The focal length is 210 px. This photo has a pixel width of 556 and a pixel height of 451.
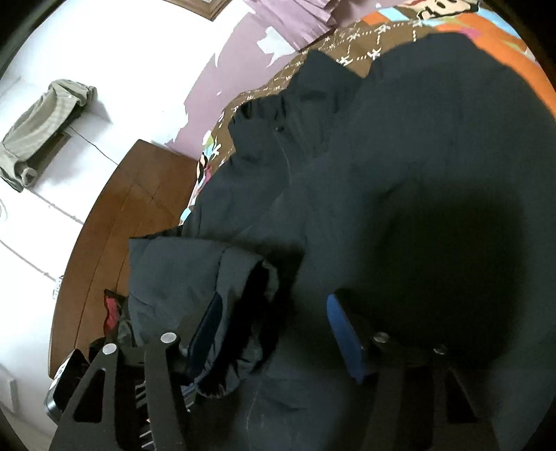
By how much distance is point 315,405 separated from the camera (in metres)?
0.112

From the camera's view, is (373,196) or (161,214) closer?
(373,196)

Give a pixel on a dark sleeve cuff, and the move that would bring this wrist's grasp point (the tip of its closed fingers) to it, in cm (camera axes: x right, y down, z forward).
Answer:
(254,312), offset (-1.6, 1.6, 2.3)

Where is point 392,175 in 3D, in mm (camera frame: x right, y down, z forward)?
(85, -48, 133)

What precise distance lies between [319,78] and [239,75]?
33.78 inches

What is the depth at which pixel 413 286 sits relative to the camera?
0.095 metres

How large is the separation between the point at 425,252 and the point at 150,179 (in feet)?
4.187

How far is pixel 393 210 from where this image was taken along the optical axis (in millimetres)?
123

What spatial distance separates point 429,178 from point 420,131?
1.63 inches

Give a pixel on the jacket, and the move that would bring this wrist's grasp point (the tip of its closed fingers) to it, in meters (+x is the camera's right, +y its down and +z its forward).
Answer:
(417, 156), offset (0.099, -0.096, -0.012)

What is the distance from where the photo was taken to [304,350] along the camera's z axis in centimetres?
13.8

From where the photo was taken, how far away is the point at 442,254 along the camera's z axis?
8.8 cm

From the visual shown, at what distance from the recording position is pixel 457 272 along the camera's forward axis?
3.06 inches

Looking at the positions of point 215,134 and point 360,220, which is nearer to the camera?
point 360,220

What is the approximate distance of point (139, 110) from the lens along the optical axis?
0.928 metres

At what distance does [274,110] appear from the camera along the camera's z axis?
0.303 m

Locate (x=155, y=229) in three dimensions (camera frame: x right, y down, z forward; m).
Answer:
(-0.611, -0.062, 0.979)

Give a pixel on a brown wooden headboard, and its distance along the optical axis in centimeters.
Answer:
(131, 215), 91.2 centimeters

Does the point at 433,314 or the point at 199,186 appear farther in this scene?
the point at 199,186

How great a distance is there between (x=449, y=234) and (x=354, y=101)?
18.5 centimetres
